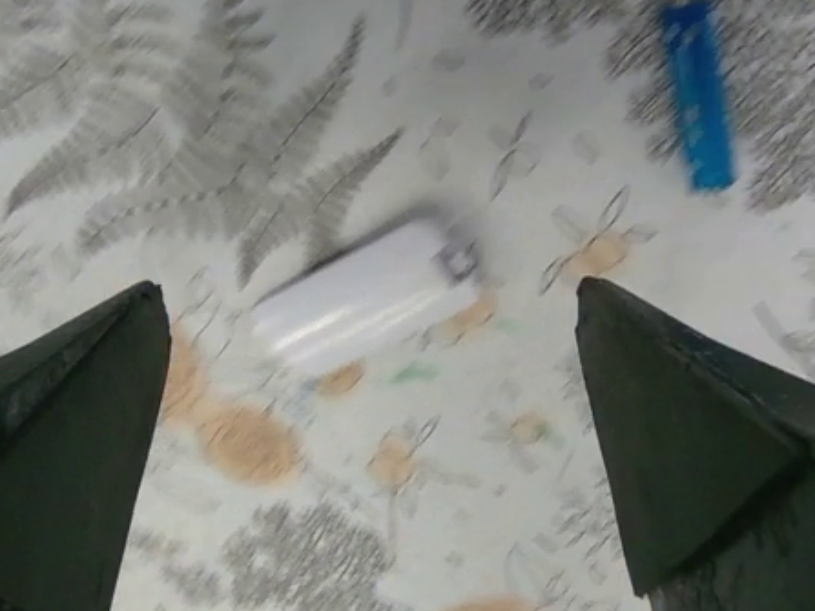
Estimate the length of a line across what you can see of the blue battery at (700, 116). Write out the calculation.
Physical span ≈ 4.2 cm
Edge pixels: (684, 3), (712, 191)
Span in the image = √((712 - 684)² + (191 - 3)²) = 190 px
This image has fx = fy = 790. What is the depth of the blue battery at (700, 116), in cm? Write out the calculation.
Depth = focal length · physical span / span in the image = 790 · 4.2 / 190 = 17.5 cm
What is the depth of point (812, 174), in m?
0.180
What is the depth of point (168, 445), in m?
0.238
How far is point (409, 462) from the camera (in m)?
0.229
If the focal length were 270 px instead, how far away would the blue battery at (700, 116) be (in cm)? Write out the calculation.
Depth = focal length · physical span / span in the image = 270 · 4.2 / 190 = 6.0 cm
